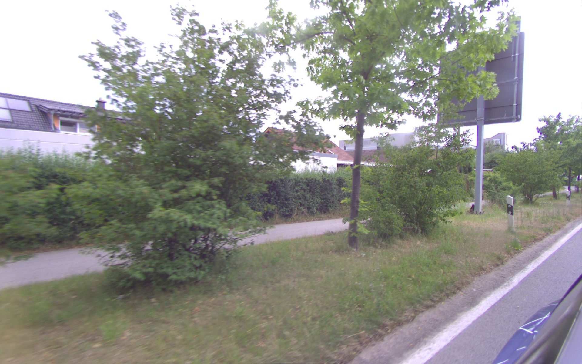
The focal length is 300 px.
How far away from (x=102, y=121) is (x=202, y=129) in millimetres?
1479

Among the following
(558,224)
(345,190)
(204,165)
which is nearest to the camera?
(204,165)

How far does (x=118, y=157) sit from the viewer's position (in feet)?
12.8

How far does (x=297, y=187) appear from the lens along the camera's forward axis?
11744mm

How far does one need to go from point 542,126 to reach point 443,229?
21829 mm

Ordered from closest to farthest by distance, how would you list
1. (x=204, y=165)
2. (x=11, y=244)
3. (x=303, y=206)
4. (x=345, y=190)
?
(x=204, y=165) < (x=345, y=190) < (x=11, y=244) < (x=303, y=206)

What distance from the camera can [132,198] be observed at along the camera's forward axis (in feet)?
10.4

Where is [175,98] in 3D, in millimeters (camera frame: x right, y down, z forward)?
(-1291, -890, 3494)

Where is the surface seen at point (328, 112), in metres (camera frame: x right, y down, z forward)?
(0.78, -1.20, 5.67)

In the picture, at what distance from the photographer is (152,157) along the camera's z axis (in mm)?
3461

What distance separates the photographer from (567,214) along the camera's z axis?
11495 millimetres

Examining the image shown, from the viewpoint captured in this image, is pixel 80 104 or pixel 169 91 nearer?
pixel 169 91

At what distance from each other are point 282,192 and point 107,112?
26.6 feet

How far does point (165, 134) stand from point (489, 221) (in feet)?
33.3

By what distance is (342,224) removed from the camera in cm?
1060

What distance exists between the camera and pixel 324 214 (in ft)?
43.1

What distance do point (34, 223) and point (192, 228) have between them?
239 inches

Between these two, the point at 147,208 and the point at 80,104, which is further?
the point at 80,104

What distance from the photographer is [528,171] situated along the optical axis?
17030 mm

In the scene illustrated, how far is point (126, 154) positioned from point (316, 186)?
966 cm

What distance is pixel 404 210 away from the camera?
7.36 m

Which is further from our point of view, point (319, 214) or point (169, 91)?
point (319, 214)

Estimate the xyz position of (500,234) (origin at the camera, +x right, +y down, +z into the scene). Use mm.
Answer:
(5053, 1281, 7134)
